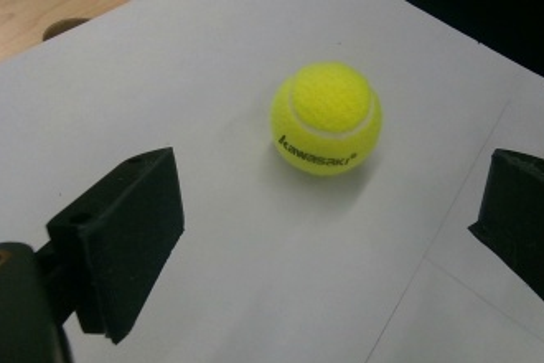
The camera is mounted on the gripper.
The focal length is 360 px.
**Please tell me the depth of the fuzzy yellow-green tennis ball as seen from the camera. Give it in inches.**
Estimated at 7.4 inches.

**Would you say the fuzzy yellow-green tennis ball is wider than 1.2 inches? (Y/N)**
Y

